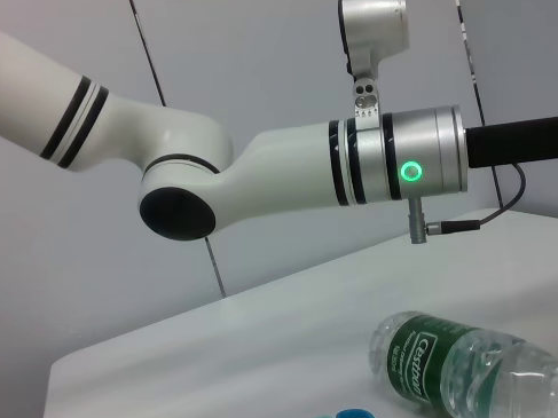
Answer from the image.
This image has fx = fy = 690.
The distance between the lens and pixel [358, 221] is 93.1 cm.
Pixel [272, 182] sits 42.5 cm from the camera.
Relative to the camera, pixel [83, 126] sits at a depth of 46.1 cm.
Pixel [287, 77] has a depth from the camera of 88.0 cm.
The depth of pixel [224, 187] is 43.4 cm.
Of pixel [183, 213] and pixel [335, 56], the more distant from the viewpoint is pixel [335, 56].
